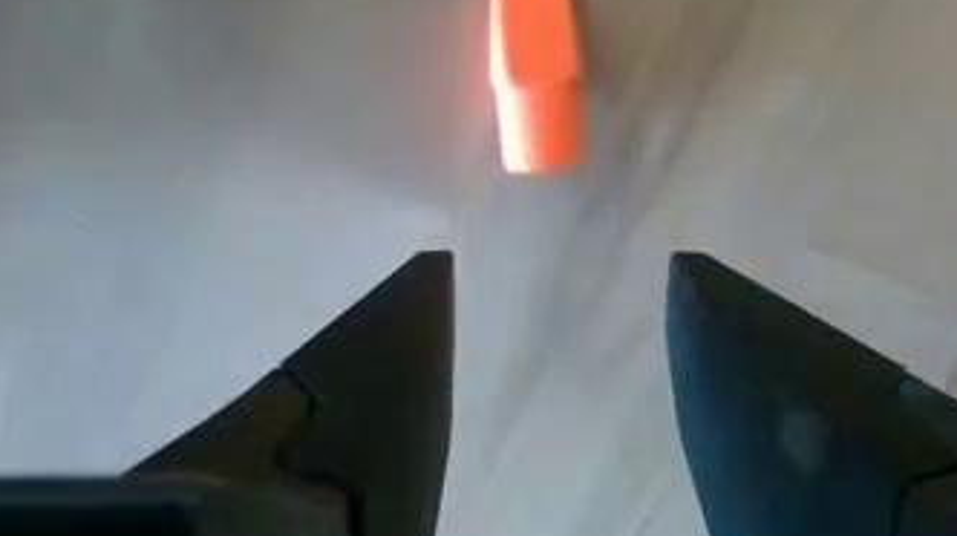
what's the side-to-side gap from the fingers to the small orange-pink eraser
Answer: left: 0.2 in
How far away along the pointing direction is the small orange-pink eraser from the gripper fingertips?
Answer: 0.2 in
